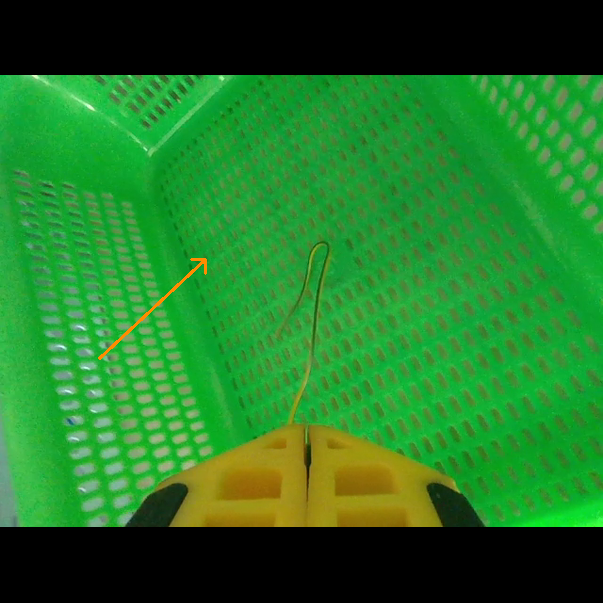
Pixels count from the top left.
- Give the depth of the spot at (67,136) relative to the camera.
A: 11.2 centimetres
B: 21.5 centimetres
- B
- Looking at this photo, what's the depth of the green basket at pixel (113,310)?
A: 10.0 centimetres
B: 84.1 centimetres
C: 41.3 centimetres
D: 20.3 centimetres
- D
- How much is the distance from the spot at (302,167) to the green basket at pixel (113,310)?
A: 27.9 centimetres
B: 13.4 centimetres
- B
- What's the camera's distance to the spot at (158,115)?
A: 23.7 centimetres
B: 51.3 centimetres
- A
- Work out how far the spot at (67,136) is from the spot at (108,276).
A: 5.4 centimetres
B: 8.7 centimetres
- B
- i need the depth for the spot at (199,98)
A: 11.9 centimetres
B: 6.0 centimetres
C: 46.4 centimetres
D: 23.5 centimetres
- D
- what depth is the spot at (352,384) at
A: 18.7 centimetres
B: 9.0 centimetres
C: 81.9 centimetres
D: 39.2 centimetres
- A
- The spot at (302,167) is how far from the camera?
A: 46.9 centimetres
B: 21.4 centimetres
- B
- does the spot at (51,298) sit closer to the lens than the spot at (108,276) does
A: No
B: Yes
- B
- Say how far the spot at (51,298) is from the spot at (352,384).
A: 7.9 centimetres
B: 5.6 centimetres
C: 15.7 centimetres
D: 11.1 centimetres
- C
